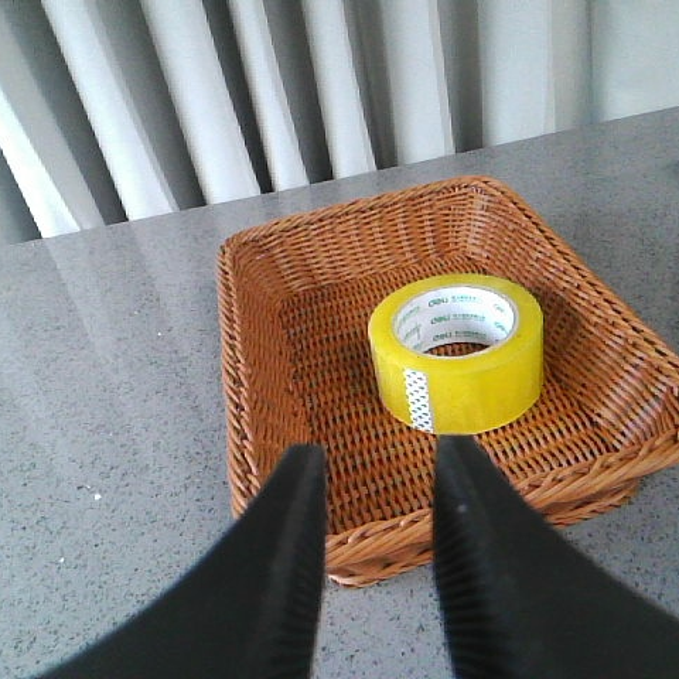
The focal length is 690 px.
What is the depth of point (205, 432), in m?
0.470
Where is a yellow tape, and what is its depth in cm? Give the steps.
Pixel: (477, 392)
Endpoints: (372, 354), (542, 354)
Span in pixels = 542 - 372 = 170 px
Real span ≈ 10.2 cm
Depth = focal length × real span / span in pixels = 690 × 10.2 / 170 = 41.4 cm
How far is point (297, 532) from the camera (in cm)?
8.5
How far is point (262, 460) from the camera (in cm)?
36.0
